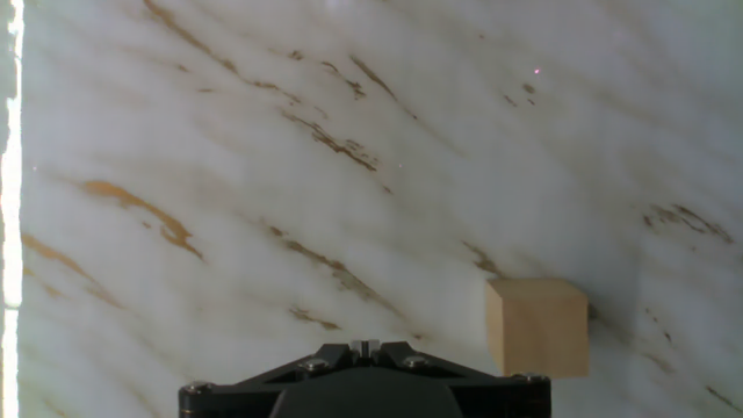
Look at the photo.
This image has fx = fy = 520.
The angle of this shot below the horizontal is 85°.
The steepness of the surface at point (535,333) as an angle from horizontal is 3°.
